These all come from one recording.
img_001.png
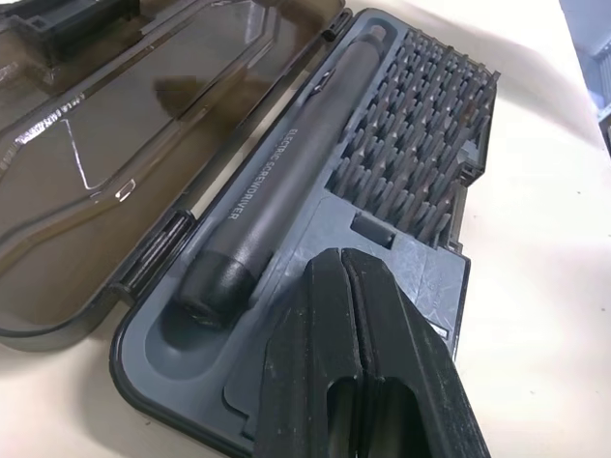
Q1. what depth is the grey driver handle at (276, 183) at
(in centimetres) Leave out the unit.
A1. 11.2

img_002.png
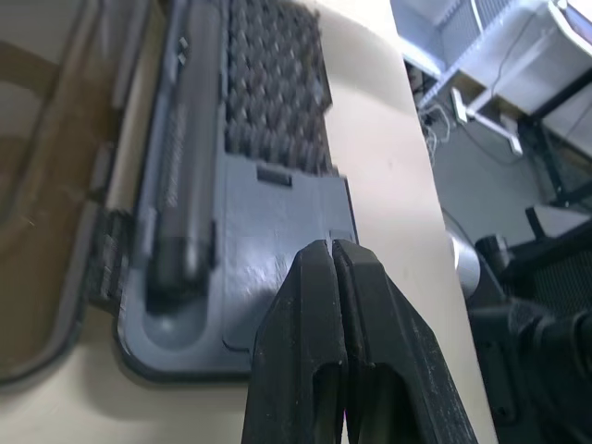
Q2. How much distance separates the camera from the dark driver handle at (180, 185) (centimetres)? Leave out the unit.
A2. 10.6

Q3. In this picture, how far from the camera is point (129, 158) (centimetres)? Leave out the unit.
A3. 11.9

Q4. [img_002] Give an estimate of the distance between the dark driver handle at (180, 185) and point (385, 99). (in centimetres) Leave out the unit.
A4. 17.4

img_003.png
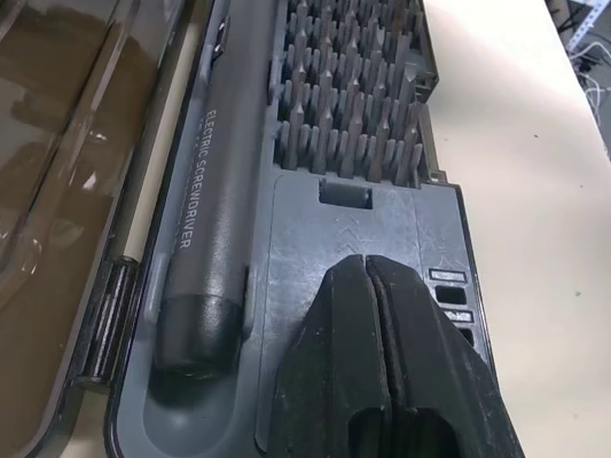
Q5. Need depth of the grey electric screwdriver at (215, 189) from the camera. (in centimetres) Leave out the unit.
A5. 10.0

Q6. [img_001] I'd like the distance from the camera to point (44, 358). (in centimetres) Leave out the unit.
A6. 8.8

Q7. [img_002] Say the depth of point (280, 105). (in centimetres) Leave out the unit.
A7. 15.4

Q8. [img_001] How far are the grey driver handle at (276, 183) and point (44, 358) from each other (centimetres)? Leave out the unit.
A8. 7.3

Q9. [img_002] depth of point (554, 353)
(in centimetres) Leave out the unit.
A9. 23.3

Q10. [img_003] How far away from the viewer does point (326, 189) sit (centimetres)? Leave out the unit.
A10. 12.0

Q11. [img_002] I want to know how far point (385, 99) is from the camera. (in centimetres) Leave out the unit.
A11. 23.7

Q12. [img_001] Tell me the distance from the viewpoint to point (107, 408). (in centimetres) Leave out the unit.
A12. 8.6

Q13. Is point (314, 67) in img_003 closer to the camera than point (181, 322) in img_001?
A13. Nope.

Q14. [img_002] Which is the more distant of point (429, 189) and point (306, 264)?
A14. point (429, 189)

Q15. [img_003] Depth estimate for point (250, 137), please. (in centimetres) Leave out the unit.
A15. 11.3

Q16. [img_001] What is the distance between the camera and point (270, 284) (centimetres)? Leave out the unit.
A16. 9.6

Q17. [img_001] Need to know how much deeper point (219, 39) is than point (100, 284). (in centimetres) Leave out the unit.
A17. 6.4

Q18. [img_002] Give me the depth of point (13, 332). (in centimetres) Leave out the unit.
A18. 8.5

